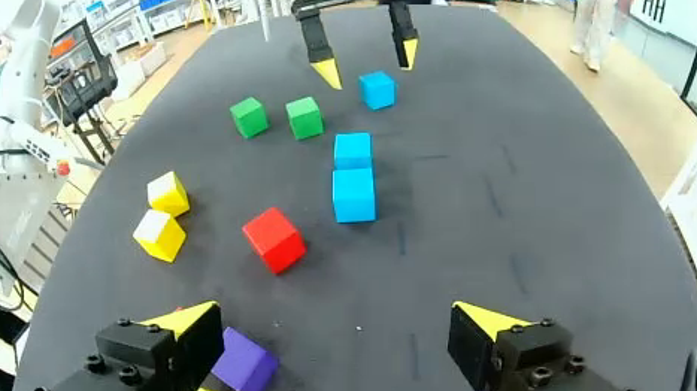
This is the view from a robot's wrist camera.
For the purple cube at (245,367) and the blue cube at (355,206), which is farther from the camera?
the blue cube
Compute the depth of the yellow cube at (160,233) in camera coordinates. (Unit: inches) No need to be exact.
about 9 inches
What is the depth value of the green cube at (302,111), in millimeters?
about 308 millimeters
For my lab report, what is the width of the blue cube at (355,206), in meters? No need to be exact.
about 0.03 meters
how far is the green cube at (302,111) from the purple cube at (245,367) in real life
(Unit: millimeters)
about 241 millimeters
